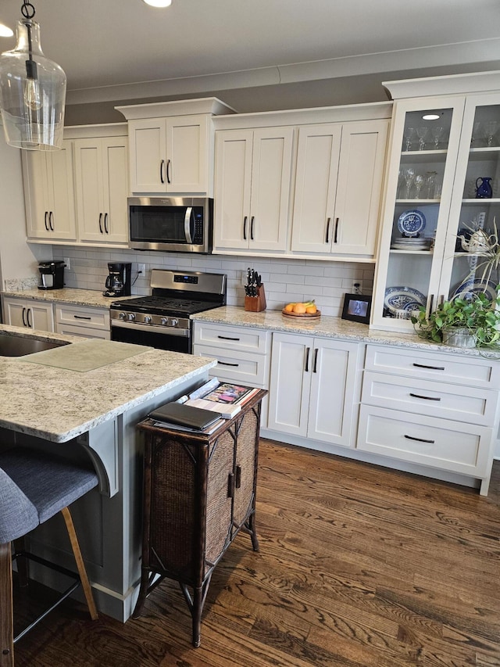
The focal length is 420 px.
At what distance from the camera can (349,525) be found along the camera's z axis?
90.6 inches

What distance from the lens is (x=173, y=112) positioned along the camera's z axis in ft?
10.8

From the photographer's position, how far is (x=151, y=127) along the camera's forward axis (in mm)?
3398

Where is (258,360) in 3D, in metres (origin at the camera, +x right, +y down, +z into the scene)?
(0.06, 0.20, 3.10)

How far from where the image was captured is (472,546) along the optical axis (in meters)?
2.17

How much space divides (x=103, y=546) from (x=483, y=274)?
2.63 m

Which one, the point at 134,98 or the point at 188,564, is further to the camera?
the point at 134,98

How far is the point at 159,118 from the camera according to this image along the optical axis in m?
3.35

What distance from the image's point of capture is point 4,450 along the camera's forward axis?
179 centimetres

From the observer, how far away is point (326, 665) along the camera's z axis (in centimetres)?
152

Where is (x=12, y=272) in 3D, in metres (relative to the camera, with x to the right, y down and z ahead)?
(-2.30, -0.59, 4.08)

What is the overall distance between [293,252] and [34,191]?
2665mm

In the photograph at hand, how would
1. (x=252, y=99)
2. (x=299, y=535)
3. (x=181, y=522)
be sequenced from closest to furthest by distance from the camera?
(x=181, y=522), (x=299, y=535), (x=252, y=99)

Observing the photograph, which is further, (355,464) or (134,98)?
(134,98)

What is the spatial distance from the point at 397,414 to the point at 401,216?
4.33ft

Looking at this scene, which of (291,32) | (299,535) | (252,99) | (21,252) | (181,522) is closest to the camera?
(181,522)

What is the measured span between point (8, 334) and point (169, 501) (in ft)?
4.67

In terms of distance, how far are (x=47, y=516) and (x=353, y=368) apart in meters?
2.04

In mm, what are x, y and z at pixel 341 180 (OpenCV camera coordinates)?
(642, -1071, 2959)

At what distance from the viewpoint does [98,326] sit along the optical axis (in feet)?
12.0

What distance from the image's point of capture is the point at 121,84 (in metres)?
3.76

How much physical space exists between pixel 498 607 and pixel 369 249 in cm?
211

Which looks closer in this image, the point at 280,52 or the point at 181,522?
the point at 181,522
